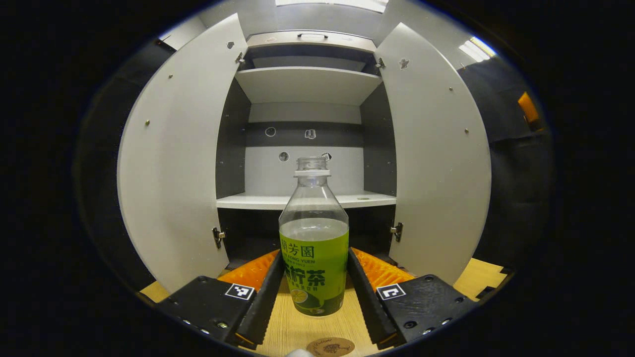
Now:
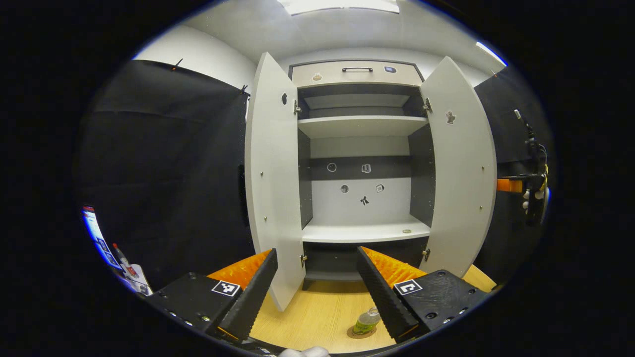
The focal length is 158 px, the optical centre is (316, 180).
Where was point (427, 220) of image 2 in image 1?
[389, 188]
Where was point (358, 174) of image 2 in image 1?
[301, 141]
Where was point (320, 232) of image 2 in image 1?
[246, 200]
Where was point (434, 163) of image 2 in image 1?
[390, 116]
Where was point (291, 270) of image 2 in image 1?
[194, 249]
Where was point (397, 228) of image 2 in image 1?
[349, 197]
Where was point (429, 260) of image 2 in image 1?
[402, 240]
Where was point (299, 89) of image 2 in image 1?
[250, 48]
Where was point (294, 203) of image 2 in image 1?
[209, 147]
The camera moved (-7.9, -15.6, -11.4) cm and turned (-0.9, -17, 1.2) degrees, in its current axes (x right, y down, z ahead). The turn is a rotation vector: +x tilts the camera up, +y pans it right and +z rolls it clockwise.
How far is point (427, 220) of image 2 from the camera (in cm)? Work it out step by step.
Match in image 1: (389, 188)
Lens distortion: too large to triangulate
Depth ≈ 47.1 cm
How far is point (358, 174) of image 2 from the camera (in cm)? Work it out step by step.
Match in image 1: (301, 141)
Lens distortion: too large to triangulate
Depth ≈ 70.0 cm
